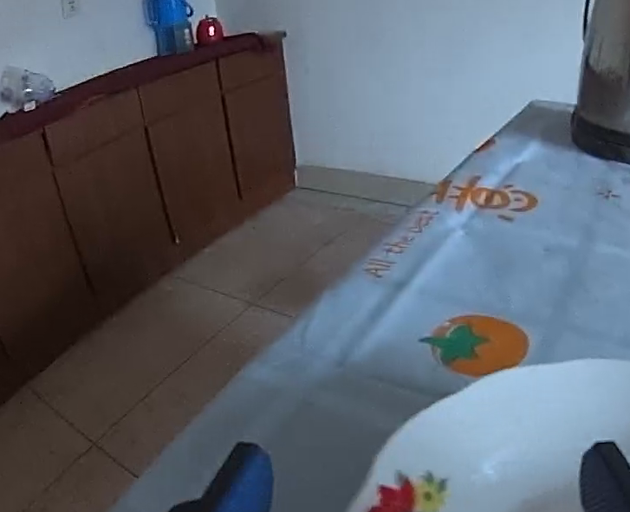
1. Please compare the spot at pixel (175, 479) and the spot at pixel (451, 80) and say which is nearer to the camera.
Going with the spot at pixel (175, 479).
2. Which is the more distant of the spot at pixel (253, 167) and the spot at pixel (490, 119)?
That's the spot at pixel (253, 167).
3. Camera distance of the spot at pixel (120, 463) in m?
1.28 m.
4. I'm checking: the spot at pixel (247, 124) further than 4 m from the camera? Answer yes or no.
No
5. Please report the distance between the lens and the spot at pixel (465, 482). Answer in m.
I'd estimate 0.17 m.
